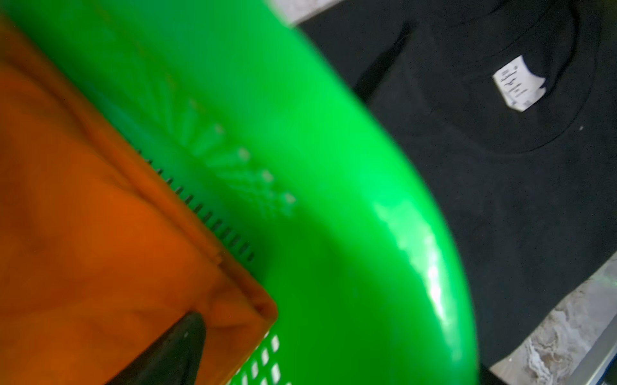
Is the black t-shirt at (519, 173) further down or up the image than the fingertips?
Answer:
Up
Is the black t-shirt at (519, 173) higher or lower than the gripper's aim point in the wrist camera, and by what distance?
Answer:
Up by 0.036 m
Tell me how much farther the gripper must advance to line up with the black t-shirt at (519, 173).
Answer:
0.077 m
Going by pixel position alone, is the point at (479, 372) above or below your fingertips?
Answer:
Below
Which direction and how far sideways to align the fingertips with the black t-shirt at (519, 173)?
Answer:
Right by 0.147 m
